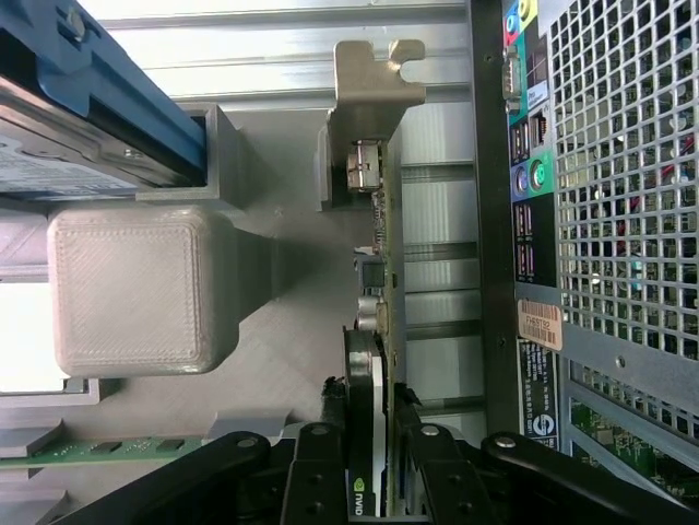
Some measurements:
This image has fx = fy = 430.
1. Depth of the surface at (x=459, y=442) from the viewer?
Approximately 10.5 centimeters.
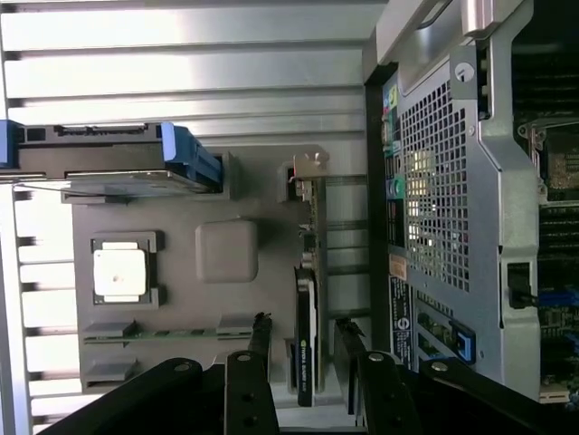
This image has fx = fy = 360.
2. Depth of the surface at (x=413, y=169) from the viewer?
Approximately 24.2 centimeters.
